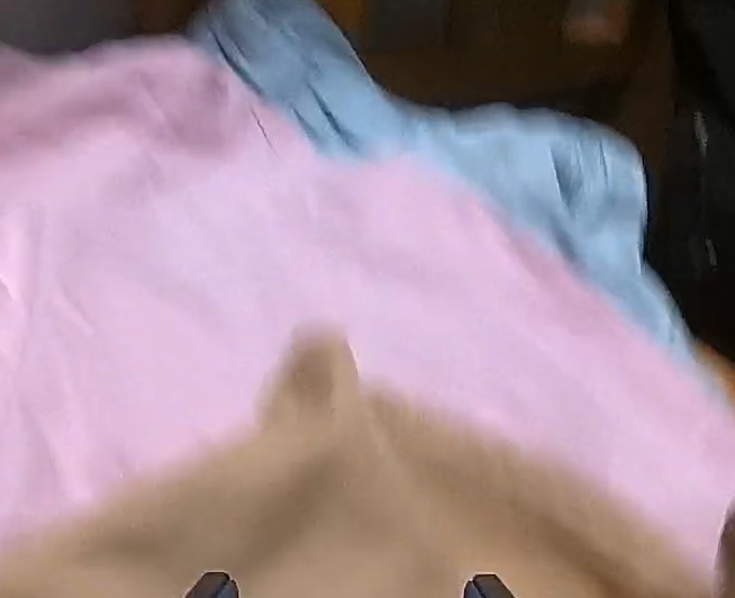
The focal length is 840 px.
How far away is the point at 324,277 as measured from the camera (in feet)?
0.931

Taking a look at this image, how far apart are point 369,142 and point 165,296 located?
0.168 m

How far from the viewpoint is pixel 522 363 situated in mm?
255

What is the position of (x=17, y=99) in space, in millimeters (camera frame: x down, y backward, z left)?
(-94, -353, 158)

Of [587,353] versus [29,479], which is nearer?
[29,479]

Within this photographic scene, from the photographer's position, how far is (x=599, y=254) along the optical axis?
0.297 meters

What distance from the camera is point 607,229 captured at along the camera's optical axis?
0.307 m

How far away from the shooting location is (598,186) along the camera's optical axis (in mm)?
314

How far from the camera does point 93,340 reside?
25.0 centimetres

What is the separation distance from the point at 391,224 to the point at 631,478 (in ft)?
0.421

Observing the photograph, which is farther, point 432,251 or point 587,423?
point 432,251

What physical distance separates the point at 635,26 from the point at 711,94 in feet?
0.600

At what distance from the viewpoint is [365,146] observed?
1.329ft

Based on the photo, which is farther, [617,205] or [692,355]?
[617,205]

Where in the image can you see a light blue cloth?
(432, 124)

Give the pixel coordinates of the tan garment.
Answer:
(342, 517)

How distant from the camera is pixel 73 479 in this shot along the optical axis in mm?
208

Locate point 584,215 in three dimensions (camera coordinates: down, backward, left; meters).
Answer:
(-0.032, -0.305, -0.080)
